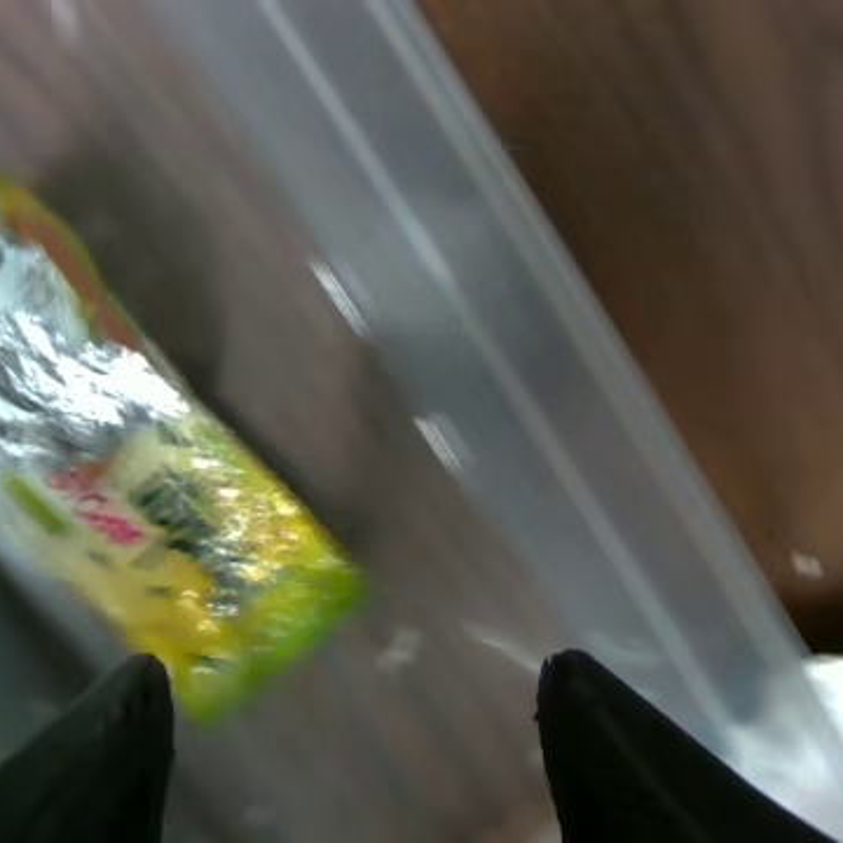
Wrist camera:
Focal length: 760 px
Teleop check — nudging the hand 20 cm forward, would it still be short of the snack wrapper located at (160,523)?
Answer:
no
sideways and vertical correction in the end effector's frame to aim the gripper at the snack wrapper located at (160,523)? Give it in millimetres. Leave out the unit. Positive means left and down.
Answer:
[+45, +27]
